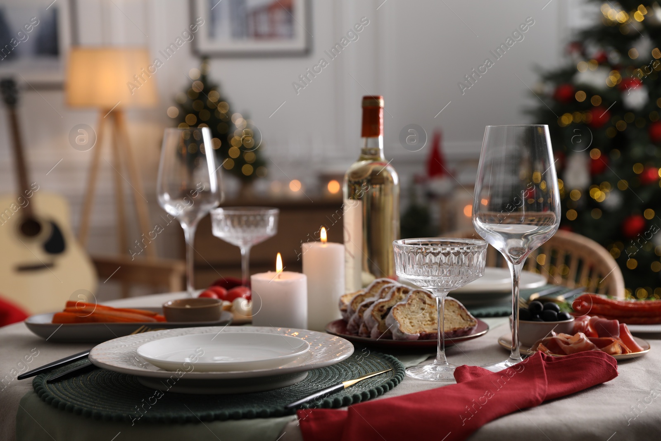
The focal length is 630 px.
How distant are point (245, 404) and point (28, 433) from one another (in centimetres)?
25

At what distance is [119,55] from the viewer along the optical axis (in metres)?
3.04

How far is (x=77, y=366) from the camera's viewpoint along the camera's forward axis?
2.73 ft

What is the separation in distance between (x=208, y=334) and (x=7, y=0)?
3.36 metres

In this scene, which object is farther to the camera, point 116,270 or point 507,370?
point 116,270

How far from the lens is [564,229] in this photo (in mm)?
3268

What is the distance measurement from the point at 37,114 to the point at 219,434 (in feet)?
11.3

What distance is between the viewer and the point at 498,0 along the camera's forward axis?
3.93 metres

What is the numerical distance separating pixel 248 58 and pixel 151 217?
1127mm

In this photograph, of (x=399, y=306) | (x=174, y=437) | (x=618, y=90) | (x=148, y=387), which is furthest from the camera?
(x=618, y=90)

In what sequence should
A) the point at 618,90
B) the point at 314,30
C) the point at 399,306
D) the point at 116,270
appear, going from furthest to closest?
the point at 314,30, the point at 618,90, the point at 116,270, the point at 399,306

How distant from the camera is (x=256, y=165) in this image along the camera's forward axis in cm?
350

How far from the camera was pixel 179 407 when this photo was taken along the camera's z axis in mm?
677

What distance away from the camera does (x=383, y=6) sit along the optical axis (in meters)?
3.88

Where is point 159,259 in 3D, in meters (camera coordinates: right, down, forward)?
(-1.01, 0.23, 3.69)

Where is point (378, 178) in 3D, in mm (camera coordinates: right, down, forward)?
(87, -77, 1146)

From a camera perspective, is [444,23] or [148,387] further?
[444,23]

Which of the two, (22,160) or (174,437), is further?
(22,160)

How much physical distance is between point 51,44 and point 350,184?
3052 millimetres

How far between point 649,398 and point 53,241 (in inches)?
103

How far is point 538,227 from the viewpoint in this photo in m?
0.82

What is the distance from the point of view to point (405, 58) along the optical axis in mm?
3938

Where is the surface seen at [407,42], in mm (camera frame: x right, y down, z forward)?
(481, -1112, 3924)
